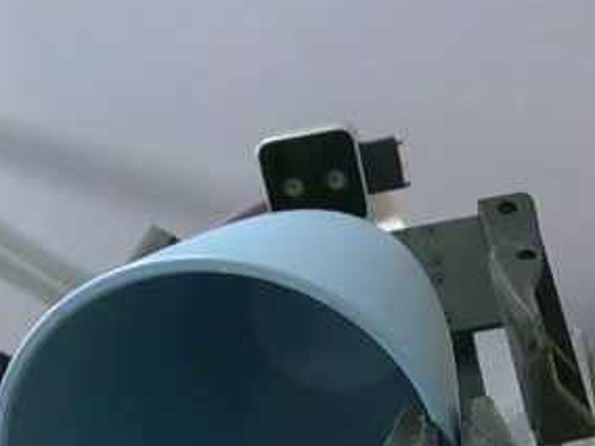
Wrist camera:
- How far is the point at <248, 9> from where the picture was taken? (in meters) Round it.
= 0.78
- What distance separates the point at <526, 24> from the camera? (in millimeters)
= 724
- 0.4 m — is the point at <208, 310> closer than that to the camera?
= Yes
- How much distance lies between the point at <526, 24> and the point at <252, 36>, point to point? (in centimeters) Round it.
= 25
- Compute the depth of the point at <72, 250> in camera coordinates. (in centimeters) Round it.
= 93
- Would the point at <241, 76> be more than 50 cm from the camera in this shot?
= Yes
